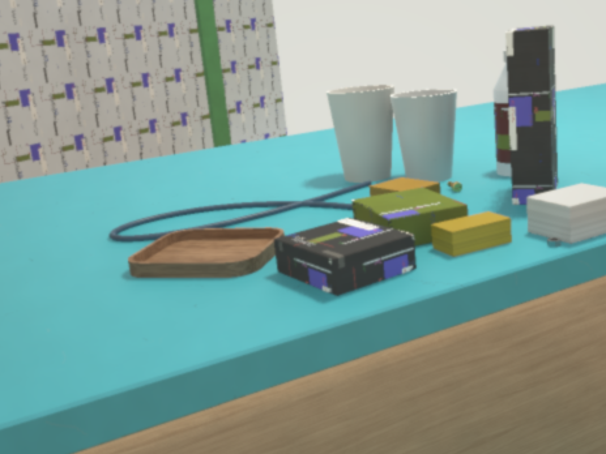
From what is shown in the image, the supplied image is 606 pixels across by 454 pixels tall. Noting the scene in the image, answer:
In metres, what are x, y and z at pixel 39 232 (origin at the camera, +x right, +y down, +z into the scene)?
(-0.282, 0.006, 0.815)

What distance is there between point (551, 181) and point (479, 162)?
24.4cm

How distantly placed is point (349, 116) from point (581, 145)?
34.1 cm

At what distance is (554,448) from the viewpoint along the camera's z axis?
5.058 feet

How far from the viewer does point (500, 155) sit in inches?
33.14

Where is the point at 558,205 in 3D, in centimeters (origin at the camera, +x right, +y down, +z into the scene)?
(20.6, -1.7, 58.3)

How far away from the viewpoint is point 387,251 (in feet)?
1.785

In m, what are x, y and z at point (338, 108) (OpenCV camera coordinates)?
(0.043, -0.140, 0.869)

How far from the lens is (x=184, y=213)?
81.9 cm

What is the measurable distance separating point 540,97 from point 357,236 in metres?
0.249

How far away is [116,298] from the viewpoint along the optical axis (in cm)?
57.7

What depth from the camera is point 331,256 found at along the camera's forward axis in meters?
0.524

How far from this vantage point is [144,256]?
2.148 feet

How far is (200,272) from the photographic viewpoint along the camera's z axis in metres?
0.600

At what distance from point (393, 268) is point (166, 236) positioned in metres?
0.241

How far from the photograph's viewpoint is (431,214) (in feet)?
2.023
